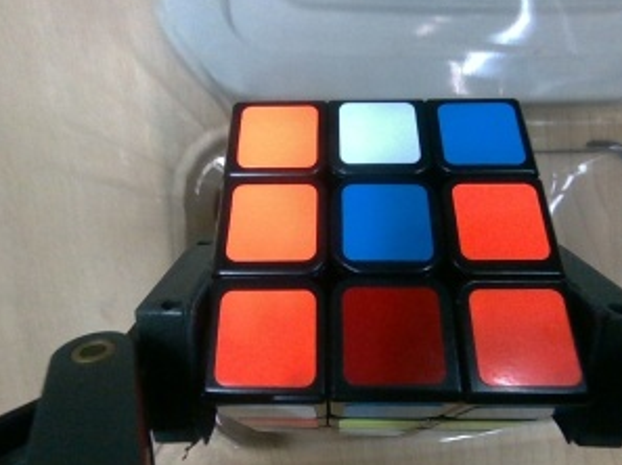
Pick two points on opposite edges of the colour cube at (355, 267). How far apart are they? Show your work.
True size ~ 5.8 cm
Endpoints: (216, 267), (560, 267)
Size in pixels = 560 - 216 = 344 px
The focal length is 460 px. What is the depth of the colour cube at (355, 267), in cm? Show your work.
Depth = focal length * true size / size in pixels = 460 * 5.8 / 344 = 7.8 cm
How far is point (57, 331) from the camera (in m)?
0.17
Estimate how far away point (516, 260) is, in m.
0.08
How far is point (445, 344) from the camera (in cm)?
7.0
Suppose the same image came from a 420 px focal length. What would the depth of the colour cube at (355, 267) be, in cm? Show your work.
Depth = focal length * true size / size in pixels = 420 * 5.8 / 344 = 7.1 cm
